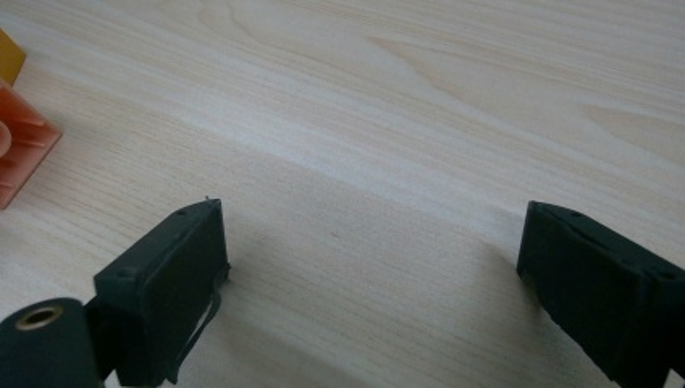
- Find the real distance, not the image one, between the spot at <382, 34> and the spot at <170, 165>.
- 10.1 centimeters
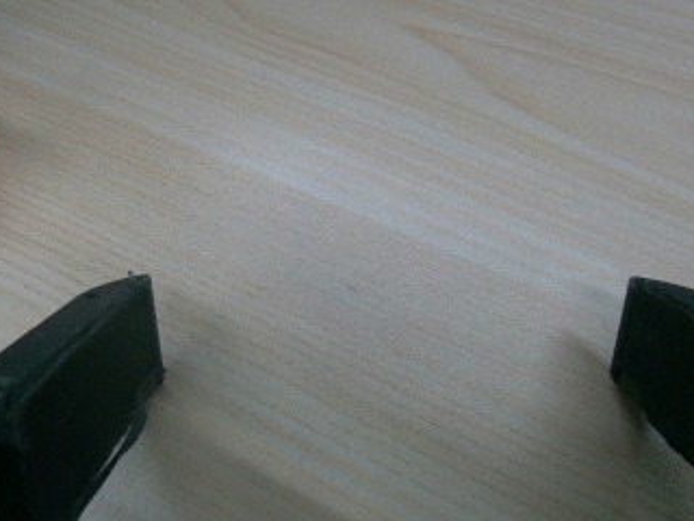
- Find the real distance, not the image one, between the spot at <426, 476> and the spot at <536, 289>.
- 4.8 centimeters
